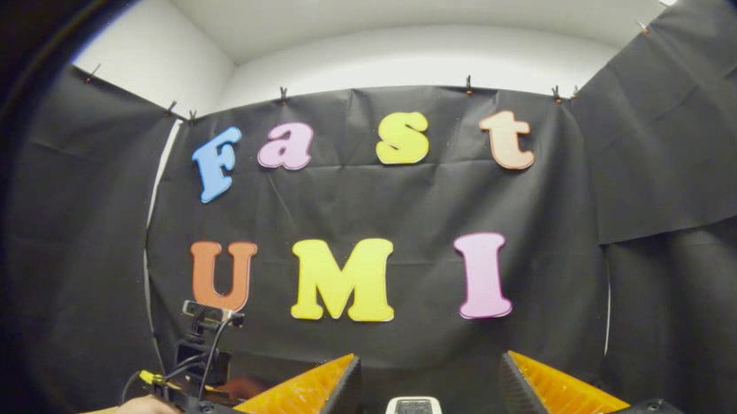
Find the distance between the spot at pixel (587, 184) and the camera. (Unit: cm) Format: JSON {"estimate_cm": 77.4}
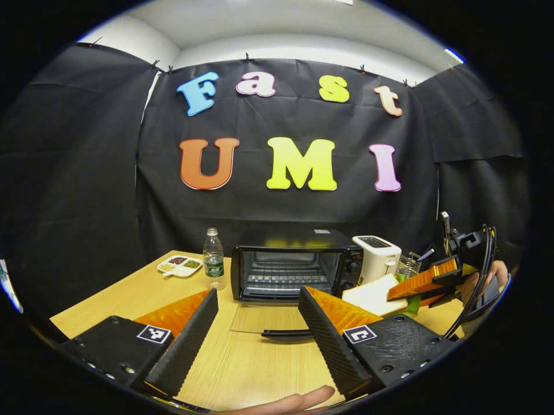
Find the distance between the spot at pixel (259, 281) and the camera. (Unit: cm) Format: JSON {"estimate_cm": 49.2}
